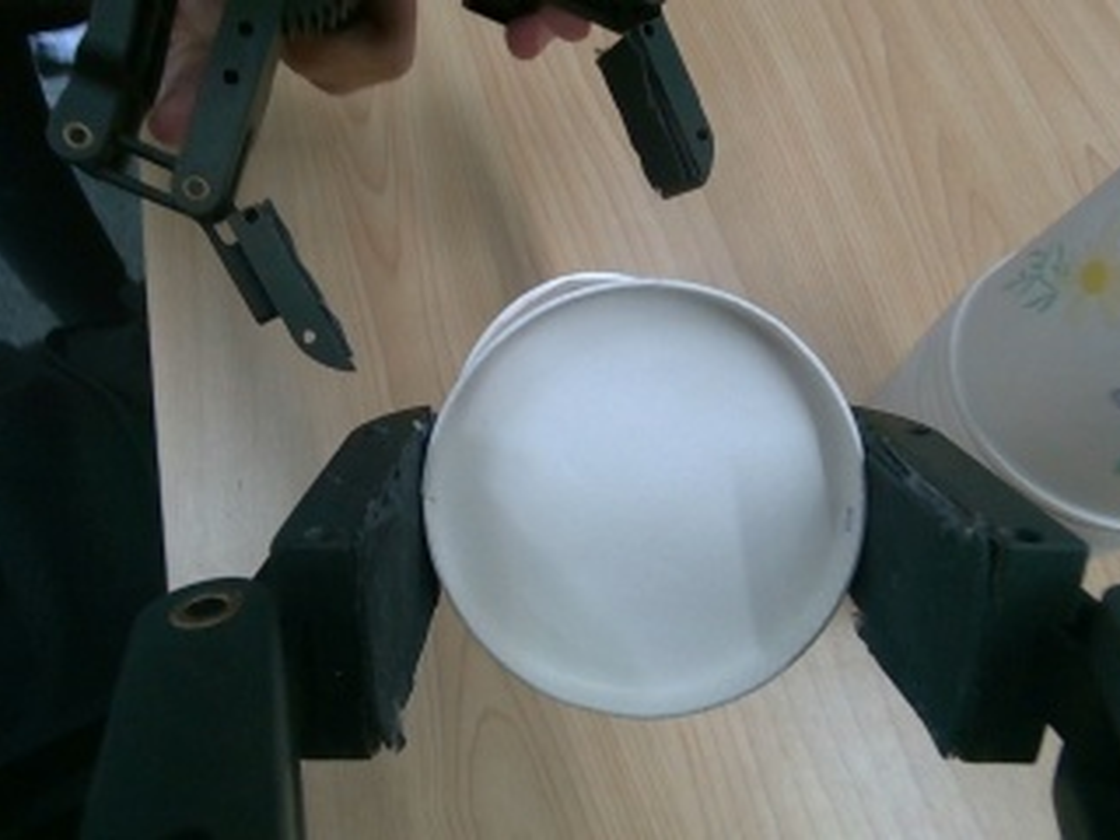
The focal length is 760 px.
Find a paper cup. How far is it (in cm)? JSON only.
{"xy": [645, 488], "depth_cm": 9.2}
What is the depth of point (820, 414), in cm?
9.2
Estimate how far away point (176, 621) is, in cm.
6.4
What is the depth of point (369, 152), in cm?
32.7
